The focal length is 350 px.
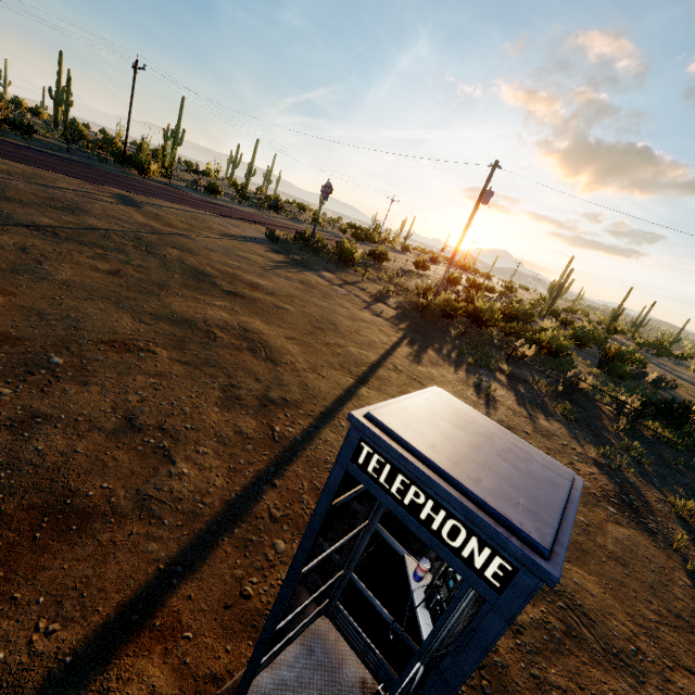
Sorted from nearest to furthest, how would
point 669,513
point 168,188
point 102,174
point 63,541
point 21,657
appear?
point 21,657
point 63,541
point 669,513
point 102,174
point 168,188

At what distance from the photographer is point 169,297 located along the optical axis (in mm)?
9148

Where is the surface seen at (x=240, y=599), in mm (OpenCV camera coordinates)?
(-1023, 2414, 3322)

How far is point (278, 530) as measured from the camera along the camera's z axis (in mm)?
4141

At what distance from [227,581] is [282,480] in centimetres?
151

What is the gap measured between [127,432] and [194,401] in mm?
1175

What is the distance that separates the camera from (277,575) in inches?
143

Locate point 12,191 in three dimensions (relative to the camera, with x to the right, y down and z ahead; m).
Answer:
(-11.77, -5.48, 12.21)

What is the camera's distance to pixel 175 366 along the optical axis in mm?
6430

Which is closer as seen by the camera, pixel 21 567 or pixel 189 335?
pixel 21 567

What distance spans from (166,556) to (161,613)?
1.75 feet

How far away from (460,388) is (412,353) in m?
2.16

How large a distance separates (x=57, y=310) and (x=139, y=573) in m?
5.84

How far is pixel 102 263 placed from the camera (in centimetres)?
961

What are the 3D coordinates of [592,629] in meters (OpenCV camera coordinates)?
(3.15, 3.62, 4.46)

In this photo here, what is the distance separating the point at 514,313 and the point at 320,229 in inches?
1130

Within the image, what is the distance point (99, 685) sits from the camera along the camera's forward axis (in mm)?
2473

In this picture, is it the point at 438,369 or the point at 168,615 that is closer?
the point at 168,615

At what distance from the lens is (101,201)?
1560 cm

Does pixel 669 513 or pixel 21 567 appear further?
pixel 669 513

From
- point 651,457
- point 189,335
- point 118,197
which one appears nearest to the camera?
point 189,335

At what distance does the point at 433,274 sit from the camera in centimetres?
4509

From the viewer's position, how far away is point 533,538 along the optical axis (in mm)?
1318
